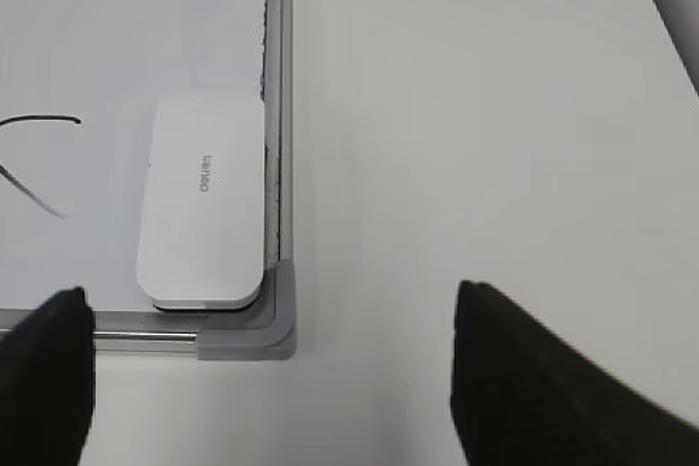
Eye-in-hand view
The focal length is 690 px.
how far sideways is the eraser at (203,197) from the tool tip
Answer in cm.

Left: 3.2 cm.

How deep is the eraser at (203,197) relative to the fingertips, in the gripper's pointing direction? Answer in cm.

22.2 cm.

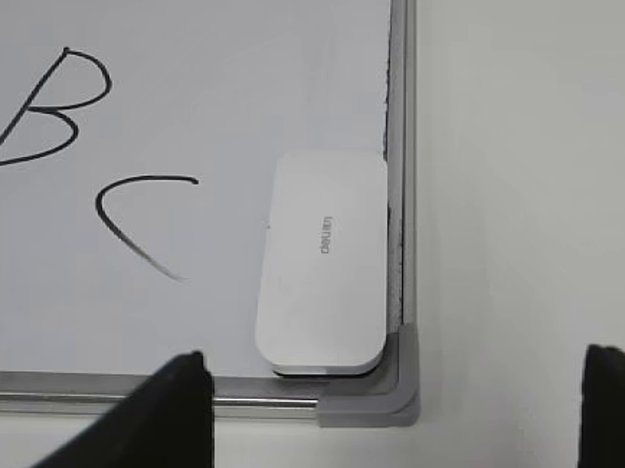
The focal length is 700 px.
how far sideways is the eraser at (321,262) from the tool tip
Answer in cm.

Left: 3.3 cm.

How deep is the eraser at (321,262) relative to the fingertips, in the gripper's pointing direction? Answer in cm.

21.9 cm.

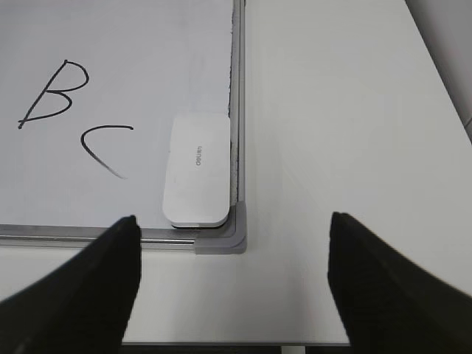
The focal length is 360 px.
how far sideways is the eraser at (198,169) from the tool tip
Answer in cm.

Left: 3.1 cm.

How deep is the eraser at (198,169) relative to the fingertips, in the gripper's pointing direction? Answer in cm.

21.9 cm.

